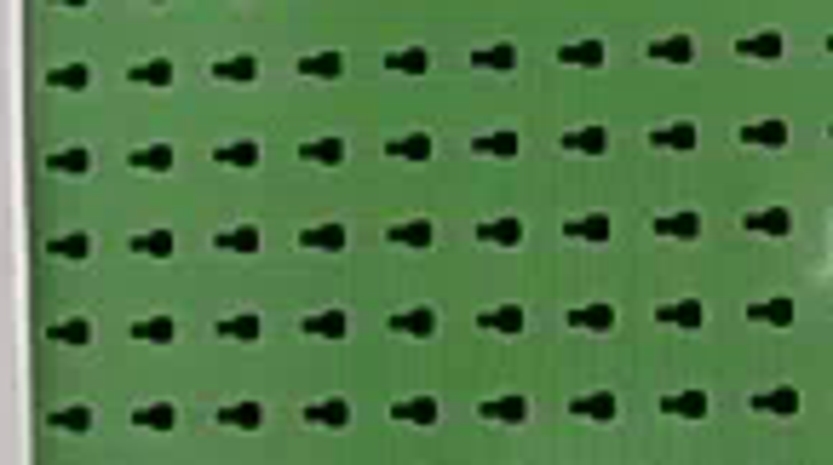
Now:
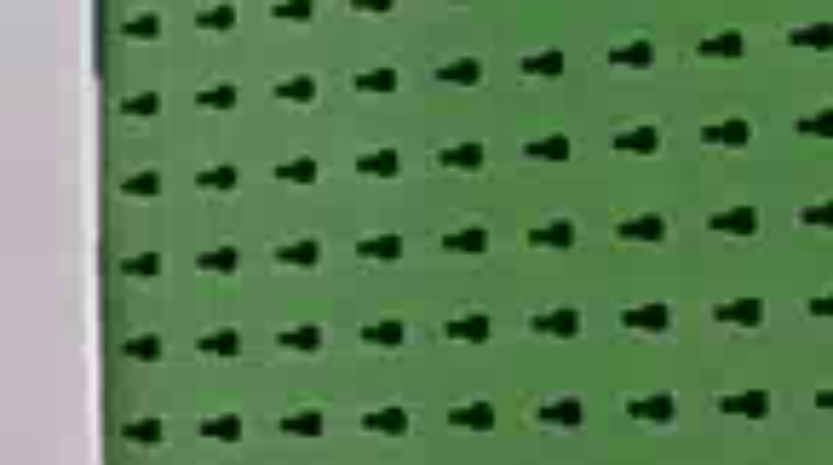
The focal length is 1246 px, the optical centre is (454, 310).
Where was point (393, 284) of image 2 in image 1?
[332, 186]
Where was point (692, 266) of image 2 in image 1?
[631, 179]
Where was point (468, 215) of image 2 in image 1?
[410, 120]
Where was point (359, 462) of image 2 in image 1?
[294, 364]
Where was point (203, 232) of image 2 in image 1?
[133, 127]
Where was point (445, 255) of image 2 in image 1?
[386, 159]
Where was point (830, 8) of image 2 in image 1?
out of view
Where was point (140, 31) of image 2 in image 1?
out of view
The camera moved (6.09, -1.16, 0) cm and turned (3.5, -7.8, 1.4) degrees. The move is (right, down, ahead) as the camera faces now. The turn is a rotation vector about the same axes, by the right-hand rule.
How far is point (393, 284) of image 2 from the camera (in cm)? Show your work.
In image 1: (332, 186)
Lens distortion: small
Without the rotation = (332, 186) rotated by (-3.5, 7.8, -1.4) degrees = (500, 264)
Shift in x = 500 - 393 = 107 px
Pixels from centre = 500 - 454 = 46 px
Depth = (focal length × move right - pixels from centre × move ahead) / shift = (1246 × 6.09 - 46 × 0) / 107 = (7588.14 - 0) / 107 = 7588.14 / 107 = 70.9 cm
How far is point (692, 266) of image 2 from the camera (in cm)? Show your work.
In image 1: (631, 179)
Lens distortion: small
Without the rotation = (631, 179) rotated by (-3.5, 7.8, -1.4) degrees = (805, 246)
Shift in x = 805 - 692 = 113 px
Pixels from centre = 805 - 454 = 351 px
Depth = (focal length × move right - pixels from centre × move ahead) / shift = (1246 × 6.09 - 351 × 0) / 113 = (7588.14 - 0) / 113 = 7588.14 / 113 = 67.2 cm
